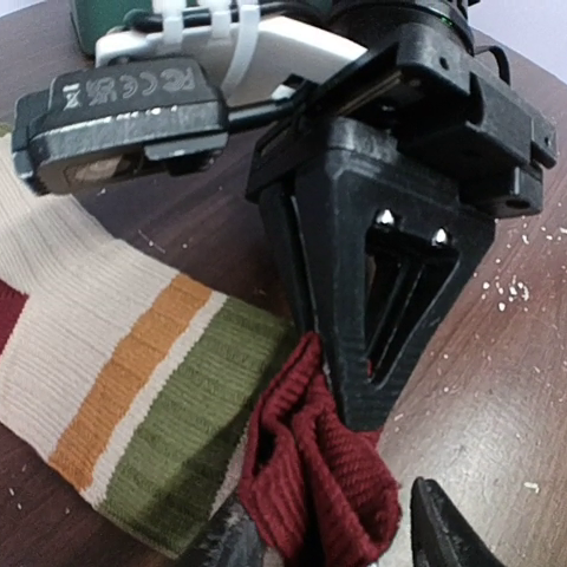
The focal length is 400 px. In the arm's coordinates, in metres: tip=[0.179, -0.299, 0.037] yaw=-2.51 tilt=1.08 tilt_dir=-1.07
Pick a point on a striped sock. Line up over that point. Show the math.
Striped sock: pixel (122, 366)
Going straight down, the gripper lands at: (337, 497)
Gap right in the picture: about -0.069 m
Gap up in the picture: about 0.037 m
Picture right, in the arm's axes = (cos(yaw), sin(yaw)) = (cos(-2.51), sin(-2.51)) = (-0.807, -0.590)
Picture up, in the arm's axes = (-sin(yaw), cos(yaw)) = (0.590, -0.807)
Move = gap right * picture right + gap up * picture up = -0.069 * (-0.807, -0.590) + 0.037 * (0.590, -0.807) = (0.078, 0.011) m
New position = tip + move = (0.179, -0.299) + (0.078, 0.011) = (0.257, -0.288) m
Length of the move = sqrt(0.078^2 + 0.011^2) = 0.079 m
Lined up before the move (within 0.02 m)? 0.079 >= 0.02, so no
